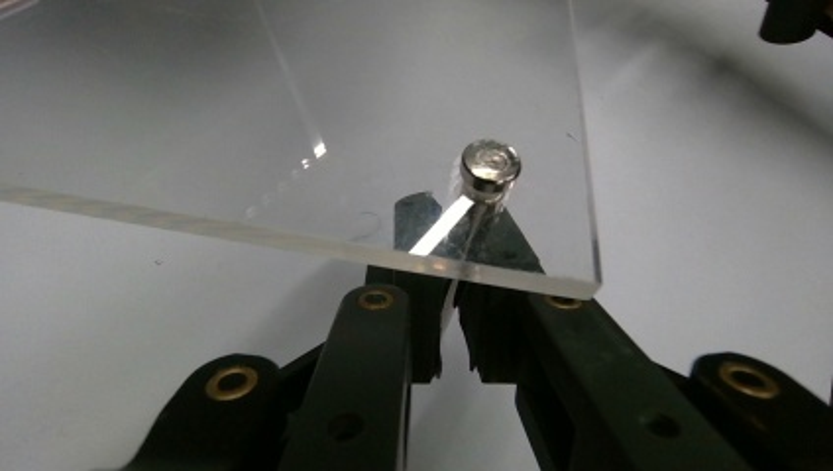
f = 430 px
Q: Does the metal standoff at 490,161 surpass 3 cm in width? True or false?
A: false
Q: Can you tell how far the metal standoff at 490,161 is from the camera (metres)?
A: About 0.087 m from the camera.
